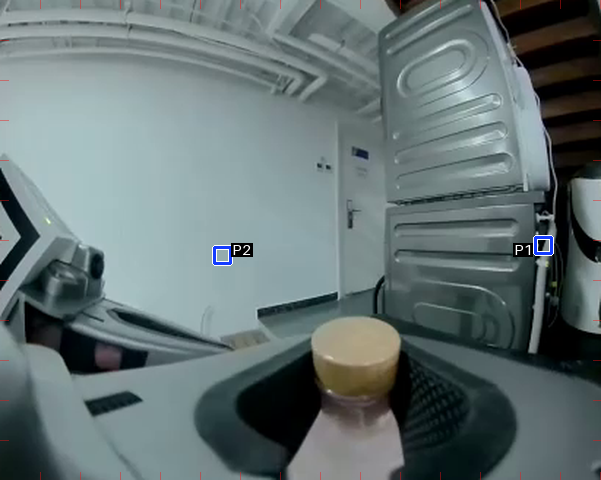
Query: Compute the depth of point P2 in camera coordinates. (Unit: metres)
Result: The depth is 1.934 m.
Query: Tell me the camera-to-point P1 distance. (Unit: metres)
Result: Roughly 0.352 m.
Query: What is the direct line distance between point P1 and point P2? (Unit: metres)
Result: It comes to 2.031 m.
